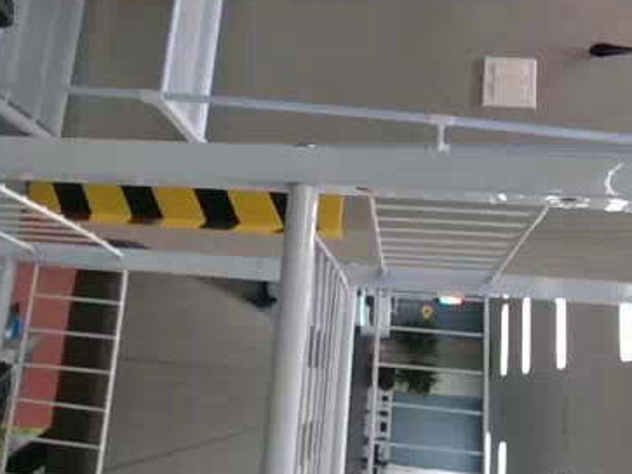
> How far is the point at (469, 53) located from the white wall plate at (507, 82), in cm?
11.6 cm
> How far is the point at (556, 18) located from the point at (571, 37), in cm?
6.1 cm
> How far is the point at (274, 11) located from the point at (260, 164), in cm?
154.8 cm
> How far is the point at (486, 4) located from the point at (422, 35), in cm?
17.3 cm
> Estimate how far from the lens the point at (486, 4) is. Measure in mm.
1634 mm
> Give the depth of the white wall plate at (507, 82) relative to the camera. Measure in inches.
62.1 in
